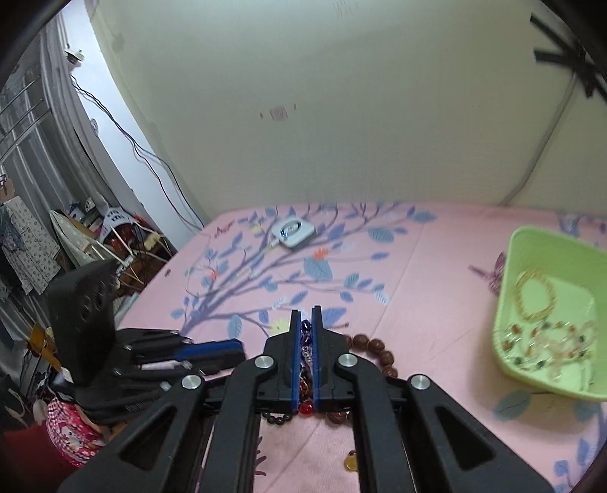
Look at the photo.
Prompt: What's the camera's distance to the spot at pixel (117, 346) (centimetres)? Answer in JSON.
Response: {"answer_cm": 15.1}

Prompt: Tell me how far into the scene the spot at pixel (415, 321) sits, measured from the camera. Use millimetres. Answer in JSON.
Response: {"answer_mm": 222}

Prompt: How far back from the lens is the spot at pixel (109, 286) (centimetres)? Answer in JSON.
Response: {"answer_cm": 14.8}

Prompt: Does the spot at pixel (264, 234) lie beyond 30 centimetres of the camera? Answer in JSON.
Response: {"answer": true}

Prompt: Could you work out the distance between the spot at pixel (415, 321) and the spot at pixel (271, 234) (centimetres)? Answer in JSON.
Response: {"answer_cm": 33.9}

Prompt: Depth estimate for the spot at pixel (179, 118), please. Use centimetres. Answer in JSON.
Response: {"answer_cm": 46.2}

